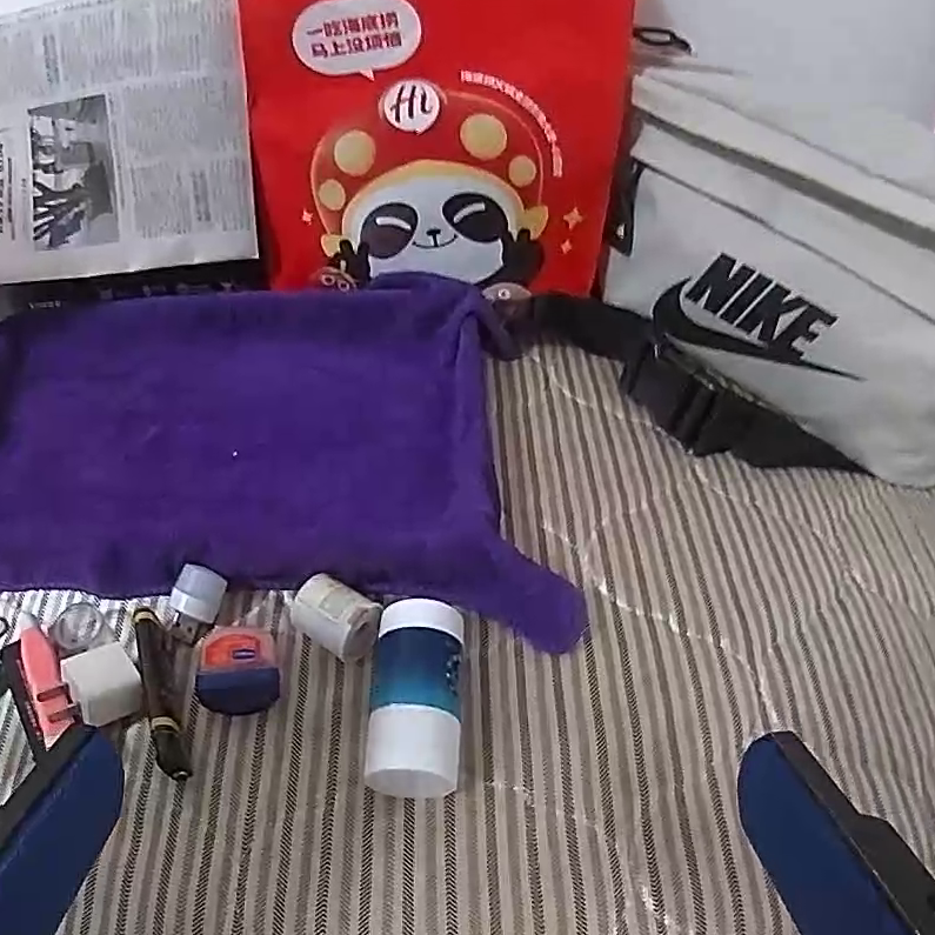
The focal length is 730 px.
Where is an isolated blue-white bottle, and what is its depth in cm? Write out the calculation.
Pixel: (413, 736)
Endpoints: (370, 695), (459, 701)
Size in pixels = √((459 - 370)² + (701 - 695)²) = 89 px
Real size ≈ 3.4 cm
Distance from the camera = focal length × real size / size in pixels = 730 × 3.4 / 89 = 27.9 cm
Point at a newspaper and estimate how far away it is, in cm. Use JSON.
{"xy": [66, 137], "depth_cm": 38.0}
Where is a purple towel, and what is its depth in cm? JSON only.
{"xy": [275, 440], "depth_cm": 40.2}
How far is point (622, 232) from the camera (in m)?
0.434
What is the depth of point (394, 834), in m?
0.264
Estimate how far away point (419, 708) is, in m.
0.266
